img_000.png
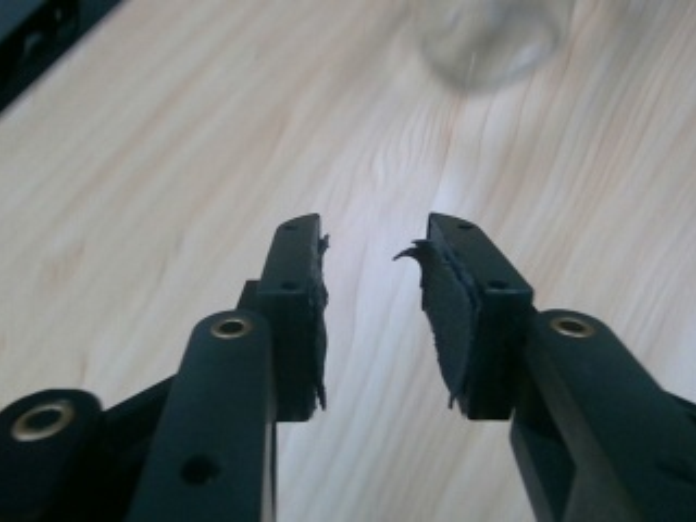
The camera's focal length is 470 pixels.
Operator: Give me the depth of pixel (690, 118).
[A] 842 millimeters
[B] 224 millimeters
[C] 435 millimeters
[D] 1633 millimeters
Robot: B
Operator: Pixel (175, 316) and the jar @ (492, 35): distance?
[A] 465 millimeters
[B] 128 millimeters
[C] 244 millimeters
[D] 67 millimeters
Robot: C
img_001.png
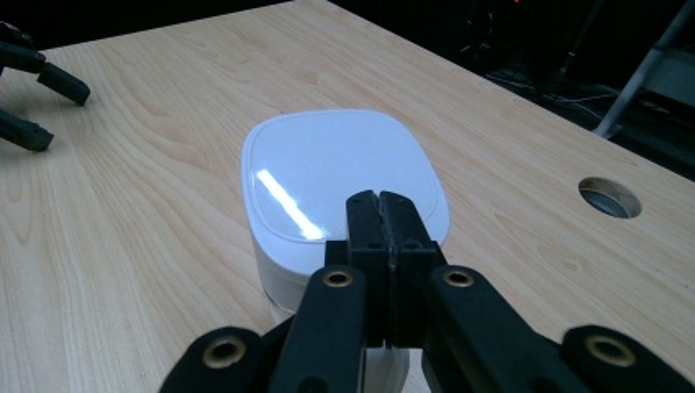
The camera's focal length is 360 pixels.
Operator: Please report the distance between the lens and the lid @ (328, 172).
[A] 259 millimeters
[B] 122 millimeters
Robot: B
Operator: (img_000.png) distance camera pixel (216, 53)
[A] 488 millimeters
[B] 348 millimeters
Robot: B
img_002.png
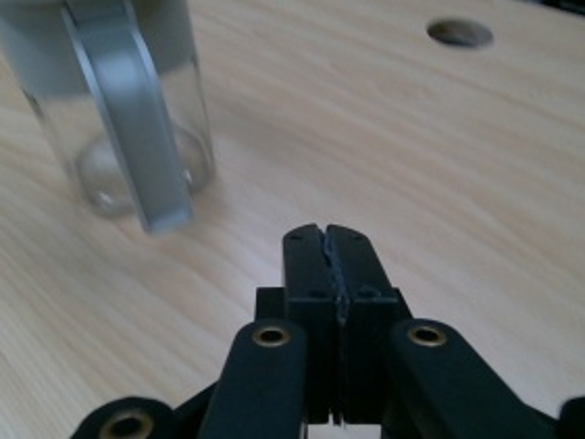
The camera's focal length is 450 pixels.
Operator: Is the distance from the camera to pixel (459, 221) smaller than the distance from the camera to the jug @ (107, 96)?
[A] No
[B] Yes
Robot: A
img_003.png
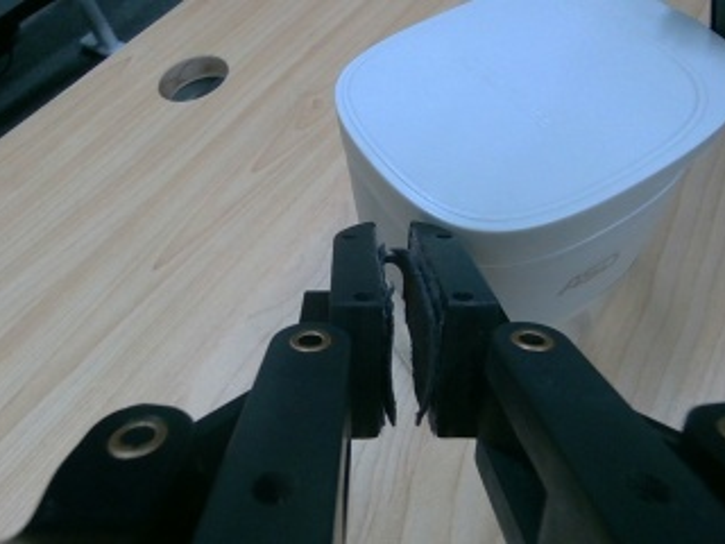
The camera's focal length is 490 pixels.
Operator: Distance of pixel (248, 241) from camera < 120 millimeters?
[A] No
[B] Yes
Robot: A
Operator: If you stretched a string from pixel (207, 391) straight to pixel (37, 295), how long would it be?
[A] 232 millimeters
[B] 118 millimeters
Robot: B
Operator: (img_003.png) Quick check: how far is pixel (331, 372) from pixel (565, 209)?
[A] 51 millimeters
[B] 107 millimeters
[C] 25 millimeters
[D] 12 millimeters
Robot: A
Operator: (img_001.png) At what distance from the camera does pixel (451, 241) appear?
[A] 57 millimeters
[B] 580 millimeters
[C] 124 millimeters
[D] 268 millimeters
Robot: D
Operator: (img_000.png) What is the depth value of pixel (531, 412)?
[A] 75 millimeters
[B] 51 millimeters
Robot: A
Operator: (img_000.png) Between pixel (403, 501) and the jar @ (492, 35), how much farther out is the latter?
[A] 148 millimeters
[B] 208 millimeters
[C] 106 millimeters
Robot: C
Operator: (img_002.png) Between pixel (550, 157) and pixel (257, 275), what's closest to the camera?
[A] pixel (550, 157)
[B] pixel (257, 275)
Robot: B
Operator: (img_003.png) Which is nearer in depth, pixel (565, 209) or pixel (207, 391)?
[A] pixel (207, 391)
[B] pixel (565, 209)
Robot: B
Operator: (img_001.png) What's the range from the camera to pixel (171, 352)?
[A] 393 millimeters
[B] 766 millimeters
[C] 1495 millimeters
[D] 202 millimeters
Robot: D
